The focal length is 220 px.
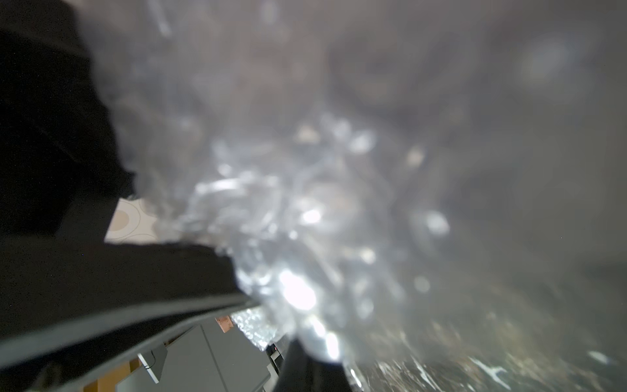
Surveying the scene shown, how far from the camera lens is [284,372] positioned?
6.2cm

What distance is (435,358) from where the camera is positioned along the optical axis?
0.115m

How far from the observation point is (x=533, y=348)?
0.076 m

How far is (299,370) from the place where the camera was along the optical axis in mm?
62

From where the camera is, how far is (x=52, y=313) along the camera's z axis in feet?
0.088

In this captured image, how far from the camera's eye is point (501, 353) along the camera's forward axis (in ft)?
0.282

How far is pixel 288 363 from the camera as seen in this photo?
6.5cm

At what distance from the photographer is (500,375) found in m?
0.090

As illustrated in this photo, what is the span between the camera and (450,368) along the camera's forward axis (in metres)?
0.111
